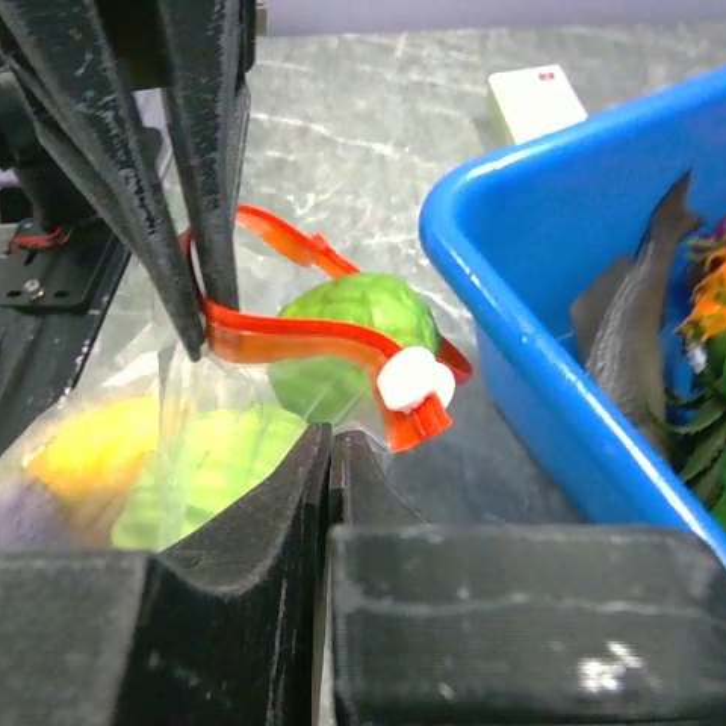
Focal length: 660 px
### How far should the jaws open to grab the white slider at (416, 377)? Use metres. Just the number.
0.016

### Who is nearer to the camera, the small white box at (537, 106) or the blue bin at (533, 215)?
blue bin

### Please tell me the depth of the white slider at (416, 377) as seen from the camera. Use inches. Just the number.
5.5

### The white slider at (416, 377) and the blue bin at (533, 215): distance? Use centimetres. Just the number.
20.8

